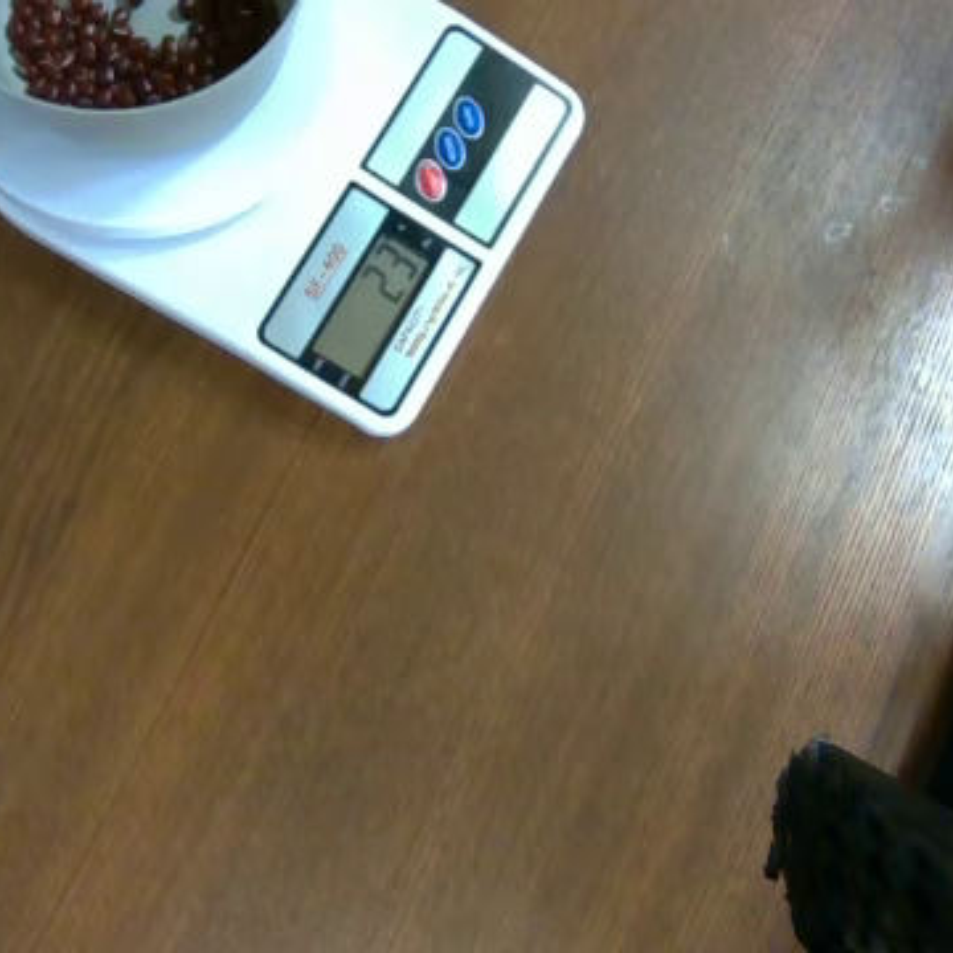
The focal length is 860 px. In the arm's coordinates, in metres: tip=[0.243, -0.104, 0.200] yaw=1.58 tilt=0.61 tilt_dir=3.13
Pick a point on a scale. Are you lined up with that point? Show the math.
Scale: at (316, 234)
Spot straight below the gripper: (377, 667)
Gap right in the image ≈ -0.025 m
Gap up in the image ≈ 0.150 m
Image right, in the arm's axes = (cos(yaw), sin(yaw)) = (cos(1.58), sin(1.58)) = (-0.009, 1.000)
Image up, in the arm's axes = (-sin(yaw), cos(yaw)) = (-1.000, -0.009)
Move = gap right × image right + gap up × image up = -0.025 × (-0.009, 1.000) + 0.150 × (-1.000, -0.009) = (-0.150, -0.026) m
Goal = tip + move = (0.243, -0.104) + (-0.150, -0.026) = (0.093, -0.130) m
Length of the move = √((-0.150)² + (-0.026)²) = 0.152 m
Lined up (within 0.02 m)? 0.152 ≥ 0.02, so no
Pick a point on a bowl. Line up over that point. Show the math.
Bowl: at (226, 93)
Spot straight below the gripper: (377, 667)
Gap right in the image ≈ -0.048 m
Gap up in the image ≈ 0.169 m
Image right, in the arm's axes = (cos(yaw), sin(yaw)) = (cos(1.58), sin(1.58)) = (-0.009, 1.000)
Image up, in the arm's axes = (-sin(yaw), cos(yaw)) = (-1.000, -0.009)
Move = gap right × image right + gap up × image up = -0.048 × (-0.009, 1.000) + 0.169 × (-1.000, -0.009) = (-0.169, -0.050) m
Goal = tip + move = (0.243, -0.104) + (-0.169, -0.050) = (0.074, -0.154) m
Length of the move = √((-0.169)² + (-0.050)²) = 0.176 m
Lined up already (within 0.02 m)? 0.176 ≥ 0.02, so no
